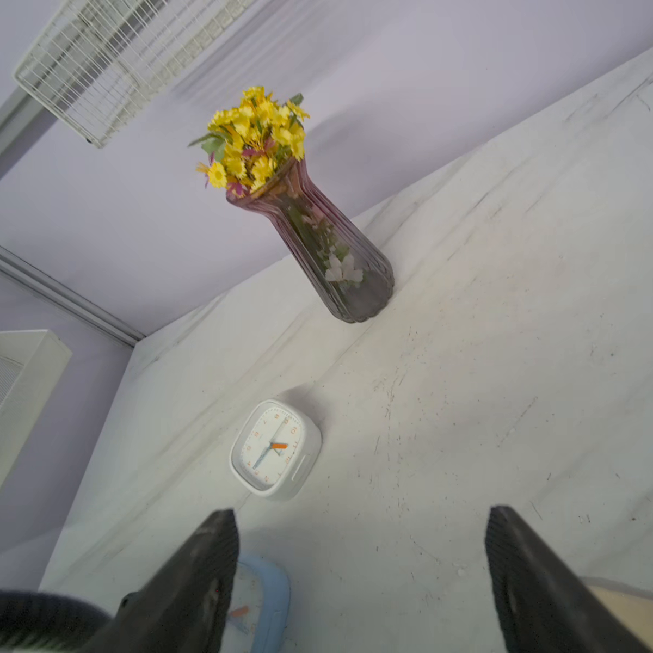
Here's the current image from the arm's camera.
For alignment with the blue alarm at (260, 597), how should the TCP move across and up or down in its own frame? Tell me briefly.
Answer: Just 0.088 metres left and 0.266 metres down.
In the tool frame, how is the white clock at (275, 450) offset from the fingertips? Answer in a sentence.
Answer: Move the gripper 0.096 metres left, 0.220 metres down and 0.245 metres forward.
